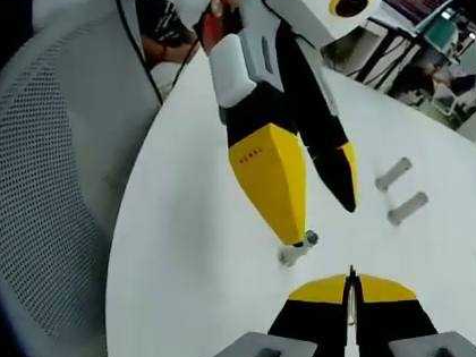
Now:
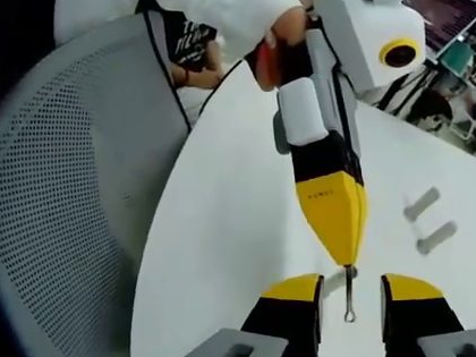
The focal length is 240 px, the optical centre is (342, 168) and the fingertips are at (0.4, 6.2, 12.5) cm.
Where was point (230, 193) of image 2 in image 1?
[198, 165]
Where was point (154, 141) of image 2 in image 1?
[127, 117]
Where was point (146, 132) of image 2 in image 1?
[118, 108]
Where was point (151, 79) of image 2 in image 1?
[123, 57]
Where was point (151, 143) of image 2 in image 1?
[124, 120]
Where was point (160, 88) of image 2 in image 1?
[132, 65]
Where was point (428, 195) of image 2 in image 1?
[399, 165]
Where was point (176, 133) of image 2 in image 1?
[148, 108]
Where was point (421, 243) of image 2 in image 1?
[392, 213]
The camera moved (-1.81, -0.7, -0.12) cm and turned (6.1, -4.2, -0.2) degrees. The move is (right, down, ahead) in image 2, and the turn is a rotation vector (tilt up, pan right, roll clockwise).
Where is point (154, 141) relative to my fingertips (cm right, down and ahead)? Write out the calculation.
Same point in image 1: (127, 117)
Lens distortion: too large to triangulate
Depth by eye ≈ 20.2 cm
Right of the camera ≈ -20.7 cm
Down from the camera ≈ -3.0 cm
Offset = (right, down, depth) - fingertips = (-20.7, -3.0, 20.2) - (0.4, 6.2, 12.5) = (-21.1, -9.2, 7.7) cm
Would closing now pinch that exact spot? no
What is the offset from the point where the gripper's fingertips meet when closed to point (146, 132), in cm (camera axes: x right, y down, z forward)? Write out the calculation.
Same point in image 1: (118, 108)
Lens distortion: too large to triangulate
Depth by eye ≈ 18.6 cm
Right of the camera ≈ -20.5 cm
Down from the camera ≈ -3.8 cm
Offset = (right, down, depth) - fingertips = (-20.5, -3.8, 18.6) - (0.4, 6.2, 12.5) = (-20.9, -10.0, 6.1) cm
Would closing now pinch that exact spot? no
